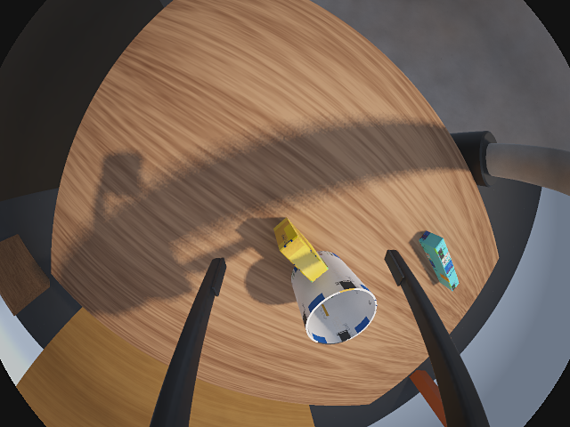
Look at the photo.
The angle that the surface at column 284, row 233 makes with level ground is 90°.
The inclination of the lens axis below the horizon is 75°.
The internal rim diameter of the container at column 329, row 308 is 5.5cm.
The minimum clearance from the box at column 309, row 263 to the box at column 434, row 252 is 14.1cm.
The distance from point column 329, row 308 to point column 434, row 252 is 13.9cm.
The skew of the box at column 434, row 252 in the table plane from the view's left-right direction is 45°.
